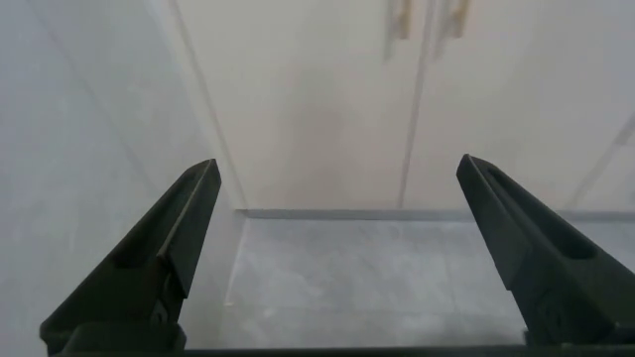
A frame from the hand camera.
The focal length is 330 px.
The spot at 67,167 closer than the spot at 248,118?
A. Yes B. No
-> A
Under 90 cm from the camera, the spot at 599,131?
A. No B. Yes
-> B
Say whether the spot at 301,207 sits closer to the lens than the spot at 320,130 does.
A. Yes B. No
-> B
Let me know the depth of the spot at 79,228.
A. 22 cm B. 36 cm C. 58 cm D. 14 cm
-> B
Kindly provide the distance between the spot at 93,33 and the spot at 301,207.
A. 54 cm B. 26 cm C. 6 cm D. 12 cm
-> A
